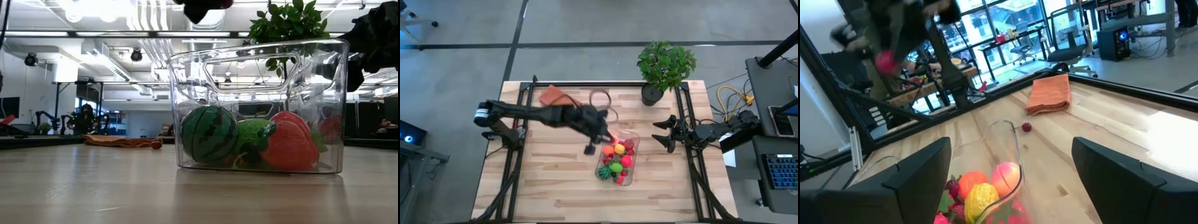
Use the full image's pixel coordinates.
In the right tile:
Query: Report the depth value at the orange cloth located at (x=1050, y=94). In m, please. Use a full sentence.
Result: Along the camera's viewing axis, the orange cloth located at (x=1050, y=94) is 0.62 meters out.
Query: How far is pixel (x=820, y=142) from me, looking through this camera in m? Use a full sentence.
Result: By my estimate, pixel (x=820, y=142) is 3.32 meters from the camera.
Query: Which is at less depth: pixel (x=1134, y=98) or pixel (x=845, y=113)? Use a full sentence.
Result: Out of pixel (x=1134, y=98) and pixel (x=845, y=113), closest to the camera is pixel (x=1134, y=98).
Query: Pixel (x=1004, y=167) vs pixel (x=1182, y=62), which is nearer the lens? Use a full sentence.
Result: Between pixel (x=1004, y=167) and pixel (x=1182, y=62), the lens is nearest to pixel (x=1004, y=167).
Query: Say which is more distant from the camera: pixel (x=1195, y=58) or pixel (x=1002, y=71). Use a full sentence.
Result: Looking at pixel (x=1195, y=58) and pixel (x=1002, y=71), the one further back is pixel (x=1002, y=71).
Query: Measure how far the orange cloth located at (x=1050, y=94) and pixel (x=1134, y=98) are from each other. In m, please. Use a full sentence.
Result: A string stretched from the orange cloth located at (x=1050, y=94) to pixel (x=1134, y=98) would measure 0.22 meters.
